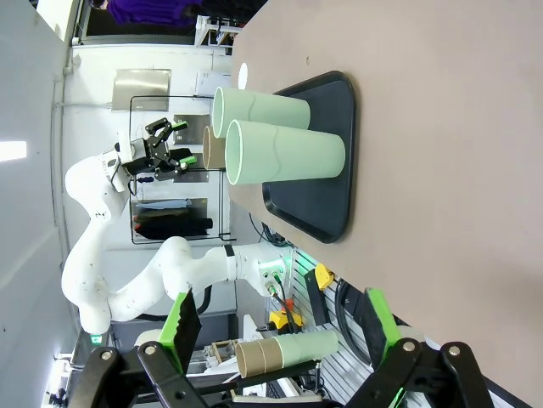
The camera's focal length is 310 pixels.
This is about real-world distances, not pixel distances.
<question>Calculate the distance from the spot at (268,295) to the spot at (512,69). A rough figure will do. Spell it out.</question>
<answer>Ninety centimetres</answer>
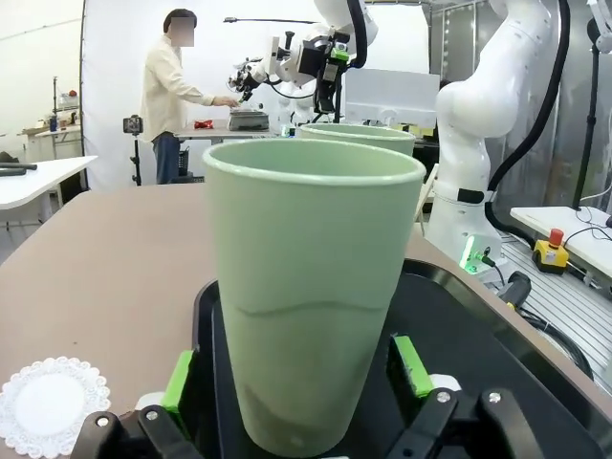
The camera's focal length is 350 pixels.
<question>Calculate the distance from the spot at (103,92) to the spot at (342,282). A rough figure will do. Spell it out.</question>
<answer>Three hundred thirty centimetres</answer>
